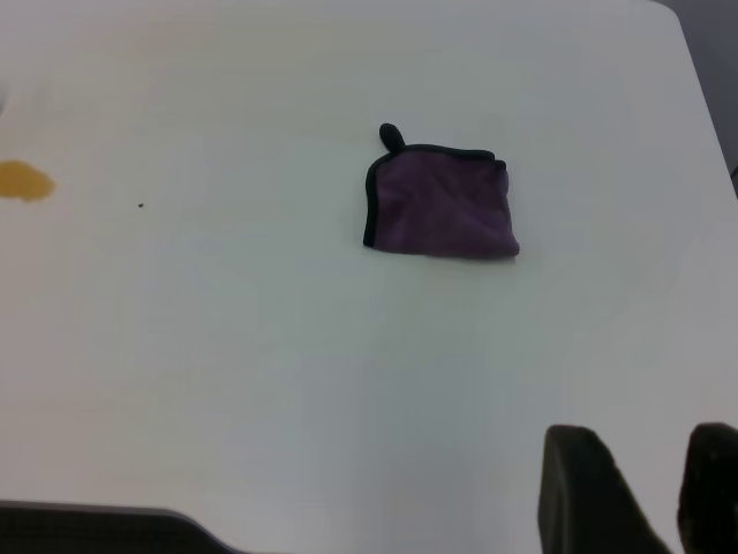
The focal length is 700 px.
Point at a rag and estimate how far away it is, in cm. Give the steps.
Location: (444, 208)
Opposite edges: (366, 186), (506, 199)
Span in pixels = √((506 − 366)² + (199 − 186)²) = 141 px
Physical span ≈ 12.0 cm
Distance from the camera = focal length × physical span / span in pixels = 700 × 12.0 / 141 = 59.6 cm
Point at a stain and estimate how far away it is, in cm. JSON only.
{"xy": [23, 181], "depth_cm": 59.1}
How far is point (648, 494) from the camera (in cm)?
48.4
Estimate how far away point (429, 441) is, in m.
0.493
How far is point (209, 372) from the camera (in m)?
0.510
